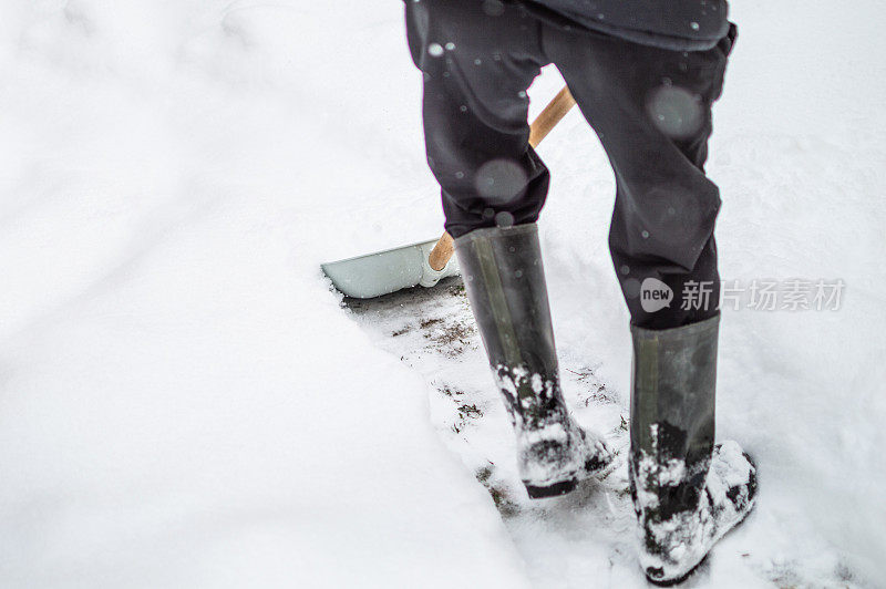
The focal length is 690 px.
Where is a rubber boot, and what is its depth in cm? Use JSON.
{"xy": [526, 357], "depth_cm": 84.3}
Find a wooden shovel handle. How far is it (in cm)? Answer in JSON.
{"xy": [534, 140], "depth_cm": 115.5}
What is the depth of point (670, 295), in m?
0.70
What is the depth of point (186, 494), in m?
0.78
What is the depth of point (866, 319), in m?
0.90
